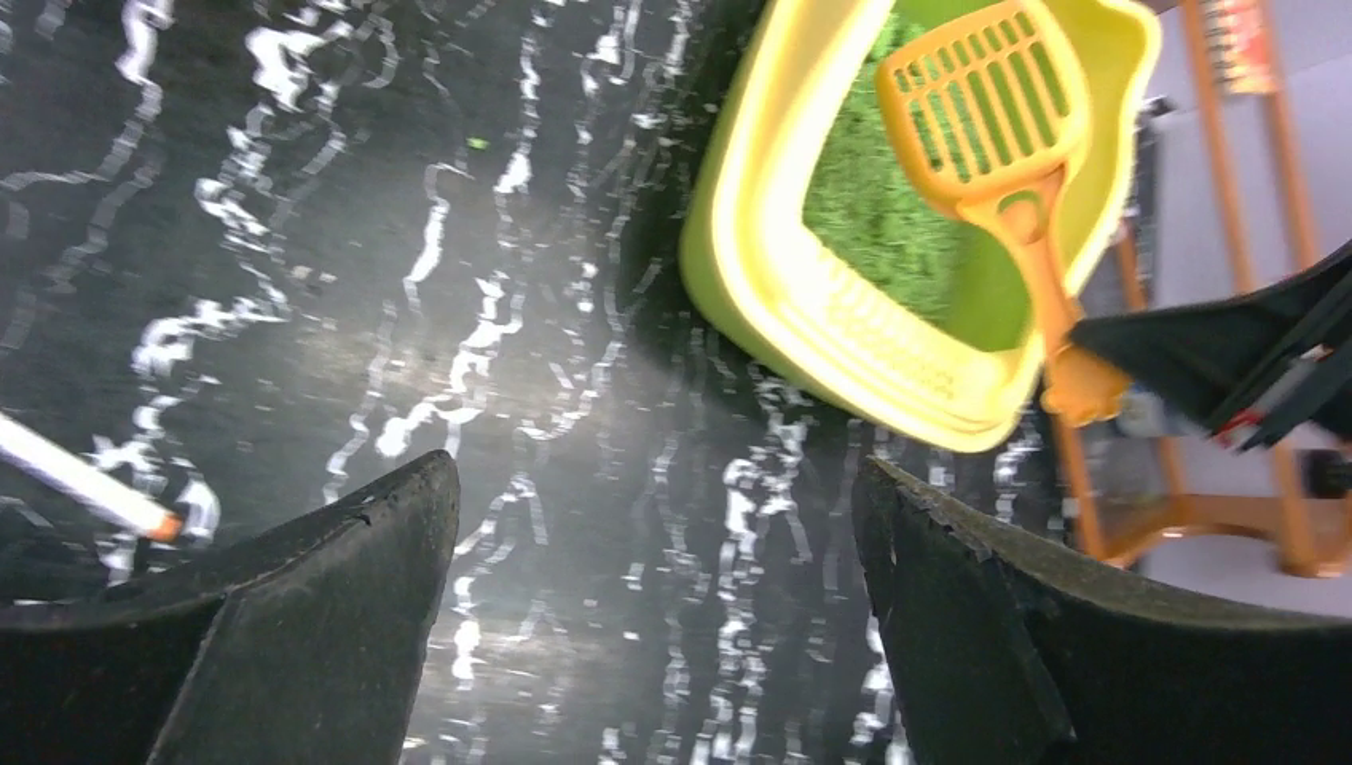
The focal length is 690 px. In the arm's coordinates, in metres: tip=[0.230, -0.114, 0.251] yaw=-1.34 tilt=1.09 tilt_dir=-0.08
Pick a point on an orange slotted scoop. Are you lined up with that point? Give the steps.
Orange slotted scoop: pixel (982, 91)
Spot straight below the gripper: (423, 473)
Gap right in the picture ≈ 0.247 m
Gap up in the picture ≈ 0.205 m
Picture right, in the arm's axes = (cos(yaw), sin(yaw)) = (cos(-1.34), sin(-1.34)) = (0.229, -0.973)
Picture up, in the arm's axes = (-sin(yaw), cos(yaw)) = (0.973, 0.229)
Move = gap right * picture right + gap up * picture up = 0.247 * (0.229, -0.973) + 0.205 * (0.973, 0.229) = (0.256, -0.193) m
Goal = tip + move = (0.230, -0.114) + (0.256, -0.193) = (0.486, -0.307) m
Length of the move = sqrt(0.256^2 + (-0.193)^2) = 0.321 m
Lined up (within 0.02 m)? 0.321 >= 0.02, so no
